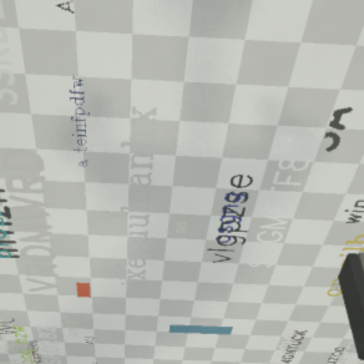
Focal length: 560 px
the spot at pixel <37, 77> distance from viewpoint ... 31.5 centimeters.
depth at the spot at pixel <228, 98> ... 32.9 centimeters.
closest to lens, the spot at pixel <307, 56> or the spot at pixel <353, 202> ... The spot at pixel <307, 56>.
